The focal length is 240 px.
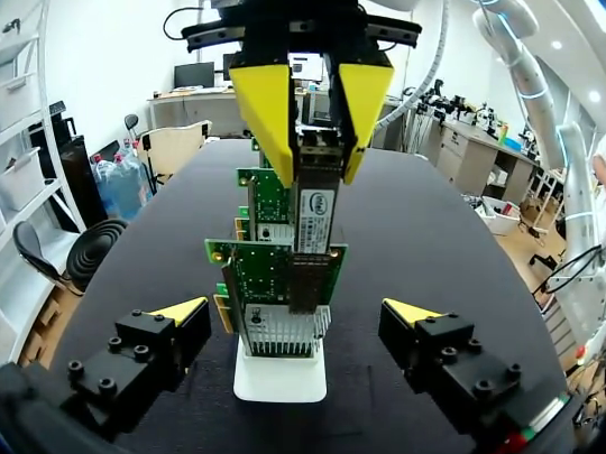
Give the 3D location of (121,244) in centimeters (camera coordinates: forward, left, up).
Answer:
(27.8, 27.1, -3.1)

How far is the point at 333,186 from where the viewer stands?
7.6cm

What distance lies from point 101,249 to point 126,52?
2344mm

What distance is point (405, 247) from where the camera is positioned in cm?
33.5

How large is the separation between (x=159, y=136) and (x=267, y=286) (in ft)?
4.55

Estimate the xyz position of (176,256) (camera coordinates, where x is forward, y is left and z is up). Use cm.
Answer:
(28.1, 16.7, -4.1)

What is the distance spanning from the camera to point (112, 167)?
127.9 centimetres

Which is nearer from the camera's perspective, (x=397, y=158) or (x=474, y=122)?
(x=397, y=158)

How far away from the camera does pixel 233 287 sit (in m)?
0.11

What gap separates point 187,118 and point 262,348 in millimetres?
3324

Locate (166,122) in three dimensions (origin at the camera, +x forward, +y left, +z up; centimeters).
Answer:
(247.1, 176.2, 134.0)

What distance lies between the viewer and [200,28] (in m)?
0.09

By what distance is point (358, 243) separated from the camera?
334 mm

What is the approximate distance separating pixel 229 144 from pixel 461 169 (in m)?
1.81

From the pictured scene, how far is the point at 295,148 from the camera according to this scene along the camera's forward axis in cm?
7.0

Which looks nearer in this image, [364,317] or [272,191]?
[272,191]

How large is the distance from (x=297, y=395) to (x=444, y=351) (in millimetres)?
157

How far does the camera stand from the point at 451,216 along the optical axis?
412mm

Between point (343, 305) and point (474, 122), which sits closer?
point (343, 305)

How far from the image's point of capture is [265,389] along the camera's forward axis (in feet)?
0.55

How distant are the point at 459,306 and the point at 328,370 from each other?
19.1 cm

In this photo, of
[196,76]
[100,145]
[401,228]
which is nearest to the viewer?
[401,228]

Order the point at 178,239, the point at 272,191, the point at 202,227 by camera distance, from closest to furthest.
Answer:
the point at 272,191
the point at 178,239
the point at 202,227
